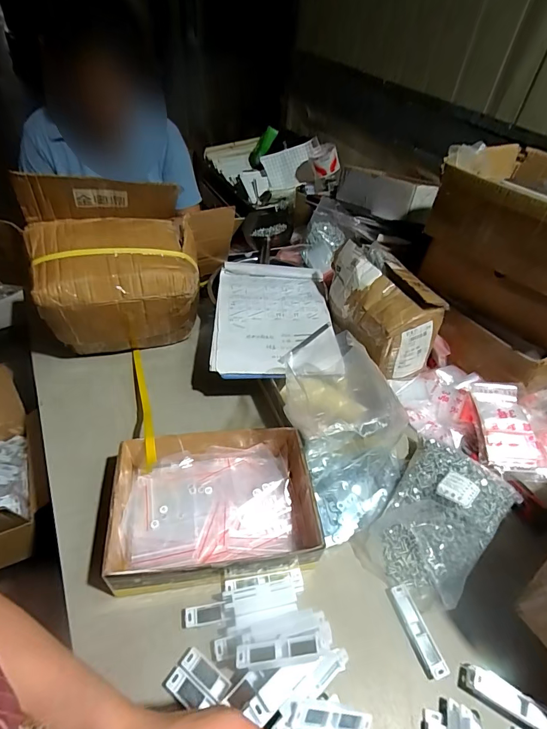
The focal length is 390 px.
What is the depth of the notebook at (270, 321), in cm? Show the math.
Edge pixels: (213, 321), (331, 321)
Actual size ≈ 22.2 cm
Size in pixels = 331 − 213 = 118 px
Distance = focal length × actual size / size in pixels = 390 × 22.2 / 118 = 73.4 cm
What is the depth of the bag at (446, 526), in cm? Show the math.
Edge pixels: (476, 460), (388, 586)
Actual size ≈ 21.0 cm
Size in pixels = √((476 − 388)² + (586 − 460)²) = 154 px
Distance = focal length × actual size / size in pixels = 390 × 21.0 / 154 = 53.2 cm
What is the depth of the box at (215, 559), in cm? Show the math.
Edge pixels: (105, 534), (323, 534)
Actual size ≈ 29.2 cm
Size in pixels = 323 − 105 = 218 px
Distance = focal length × actual size / size in pixels = 390 × 29.2 / 218 = 52.2 cm
